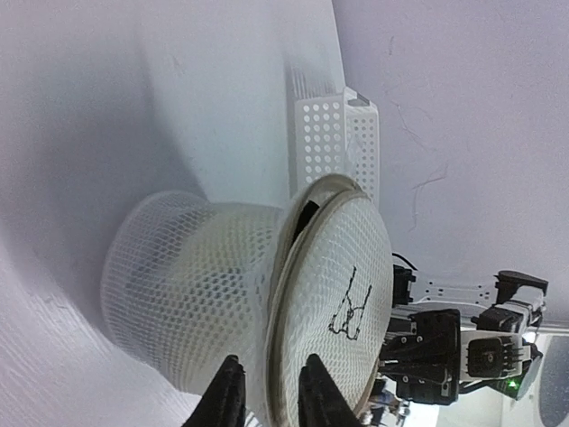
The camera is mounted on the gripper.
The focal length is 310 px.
The distance from the camera to the point at 349,364 is 17.9 centimetres.
The distance from the camera to the point at 222,195 is 32.2 centimetres.
The distance from the camera to the point at 387,165 is 72.8 centimetres.
The distance from the camera to the point at 333,382 is 7.5 centimetres.
The distance from the camera to the point at 296,255 is 13.3 centimetres.
The distance from the camera to the point at 77,40 is 16.1 centimetres.
In this image, the depth of the point at 302,42 is roughly 45.2 centimetres.
Between the point at 333,382 and the point at 77,40, the distance is 25.0 centimetres.
